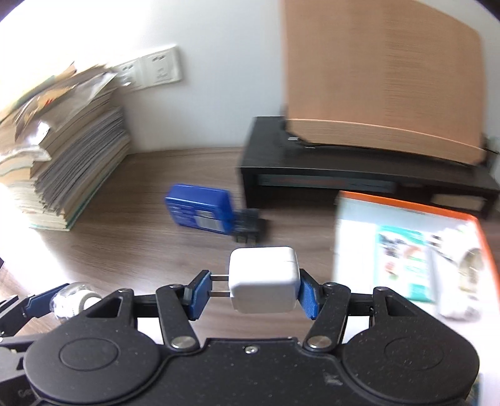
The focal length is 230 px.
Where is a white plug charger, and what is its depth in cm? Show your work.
Location: (263, 288)
Edges: (228, 281), (300, 279)
Size in pixels = sqrt((300 - 228)^2 + (281 - 279)^2) = 72 px
True size: about 3.6 cm
Depth = focal length * true size / size in pixels = 230 * 3.6 / 72 = 11.5 cm
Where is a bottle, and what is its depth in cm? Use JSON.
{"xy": [70, 301], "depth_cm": 12.3}
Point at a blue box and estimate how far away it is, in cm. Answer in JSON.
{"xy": [200, 212], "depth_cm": 29.7}
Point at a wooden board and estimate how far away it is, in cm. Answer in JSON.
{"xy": [384, 75], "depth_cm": 25.5}
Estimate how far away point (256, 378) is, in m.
0.045
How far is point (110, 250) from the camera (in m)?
0.313
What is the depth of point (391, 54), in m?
0.235
